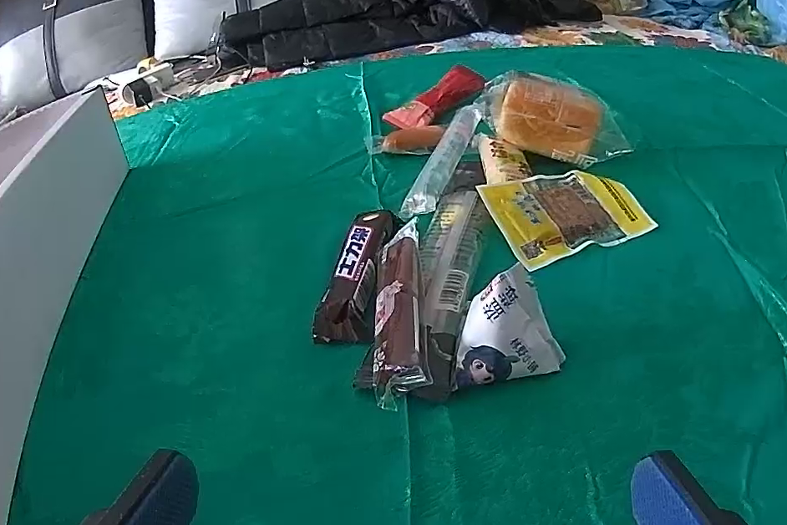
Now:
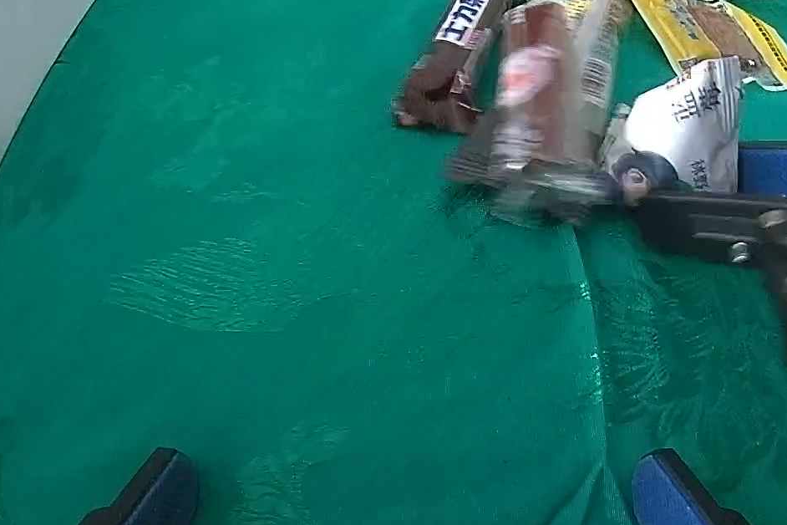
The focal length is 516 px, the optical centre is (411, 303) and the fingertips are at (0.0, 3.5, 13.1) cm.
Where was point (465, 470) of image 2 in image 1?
out of view
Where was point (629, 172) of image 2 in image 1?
[473, 363]
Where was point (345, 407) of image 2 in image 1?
[265, 510]
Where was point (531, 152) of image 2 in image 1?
[380, 367]
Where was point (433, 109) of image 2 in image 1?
[337, 328]
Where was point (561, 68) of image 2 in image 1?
[402, 300]
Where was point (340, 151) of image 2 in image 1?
[276, 359]
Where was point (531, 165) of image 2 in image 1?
[382, 374]
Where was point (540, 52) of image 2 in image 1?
[391, 289]
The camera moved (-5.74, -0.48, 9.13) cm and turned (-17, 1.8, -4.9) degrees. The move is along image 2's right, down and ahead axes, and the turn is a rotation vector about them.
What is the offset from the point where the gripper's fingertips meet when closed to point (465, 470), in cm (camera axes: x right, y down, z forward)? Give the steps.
Match in image 1: out of view, so can't triangulate
Depth: about 11.2 cm
Right of the camera: about 1.2 cm
Down from the camera: about 3.8 cm
From the fingertips = (right, down, depth) - fingertips = (1.2, 3.8, 11.2) - (0.0, 3.5, 13.1) = (1.2, 0.3, -1.9) cm
Would the fingertips close on that exact spot? yes
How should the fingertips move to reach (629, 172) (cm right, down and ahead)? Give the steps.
Match in image 1: (473, 363)
Lens distortion: too large to triangulate
Depth: about 13.7 cm
Right of the camera: about 6.4 cm
Down from the camera: about -3.8 cm
From the fingertips = (right, down, depth) - fingertips = (6.4, -3.8, 13.7) - (0.0, 3.5, 13.1) = (6.4, -7.3, 0.6) cm
Would the fingertips close on that exact spot? no
